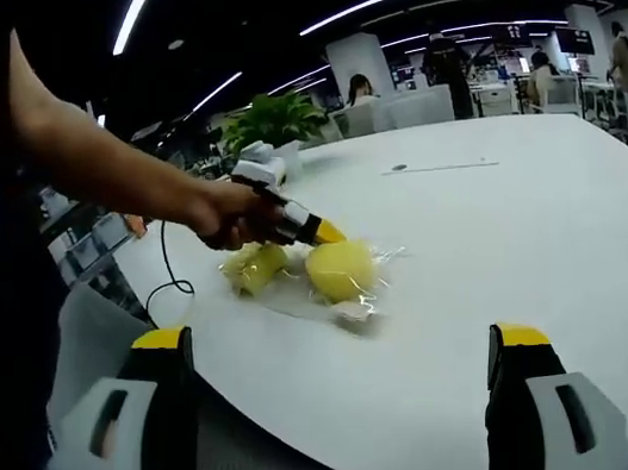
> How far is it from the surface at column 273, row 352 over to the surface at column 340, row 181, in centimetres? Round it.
51 centimetres
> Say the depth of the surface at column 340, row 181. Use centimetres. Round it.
67 centimetres
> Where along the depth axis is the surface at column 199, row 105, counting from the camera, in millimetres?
4899 millimetres
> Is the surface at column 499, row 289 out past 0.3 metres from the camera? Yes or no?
no
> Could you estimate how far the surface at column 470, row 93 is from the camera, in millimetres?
1958 millimetres
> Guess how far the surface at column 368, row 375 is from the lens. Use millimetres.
189 millimetres
